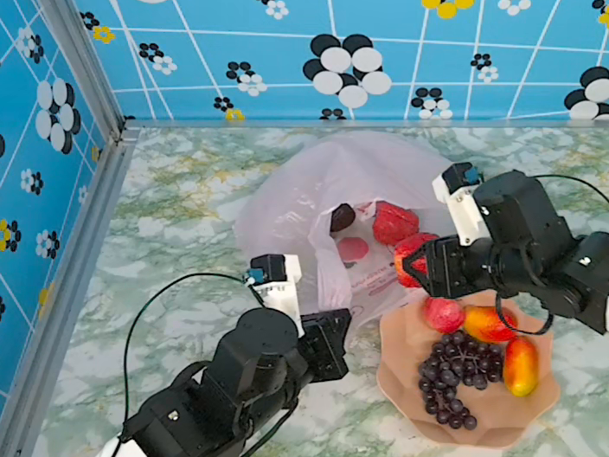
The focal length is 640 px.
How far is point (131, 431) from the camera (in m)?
0.539
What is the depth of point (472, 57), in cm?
116.4
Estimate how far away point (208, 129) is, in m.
1.225
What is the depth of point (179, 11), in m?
1.083
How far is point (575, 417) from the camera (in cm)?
87.9
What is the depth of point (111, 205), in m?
1.131
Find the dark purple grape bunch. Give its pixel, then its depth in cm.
(449, 366), 86.4 cm
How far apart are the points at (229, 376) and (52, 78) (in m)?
0.740
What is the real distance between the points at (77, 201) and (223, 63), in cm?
36.6
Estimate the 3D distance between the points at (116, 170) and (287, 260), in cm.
64.8
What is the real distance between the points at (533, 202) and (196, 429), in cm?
36.5
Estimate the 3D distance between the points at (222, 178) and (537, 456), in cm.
68.5
